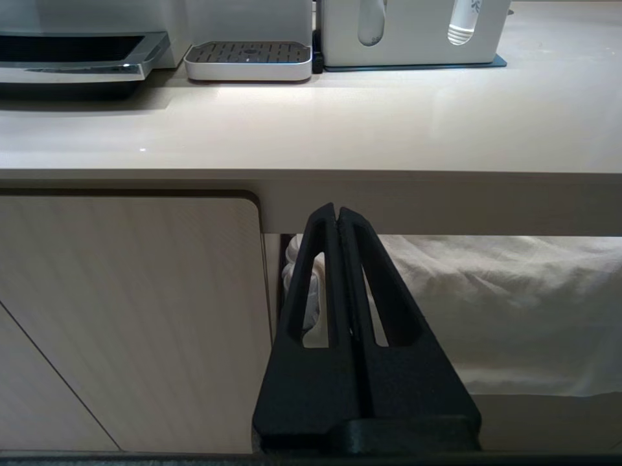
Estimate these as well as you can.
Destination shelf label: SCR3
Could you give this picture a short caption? A robot gripper points toward a pale counter with appliances on top and fabric in the open space below.
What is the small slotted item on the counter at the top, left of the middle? A drip tray
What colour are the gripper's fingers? Black
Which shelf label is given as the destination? The destination shelf label is SCR3.
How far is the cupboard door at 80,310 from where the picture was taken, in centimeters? about 63.1 centimeters
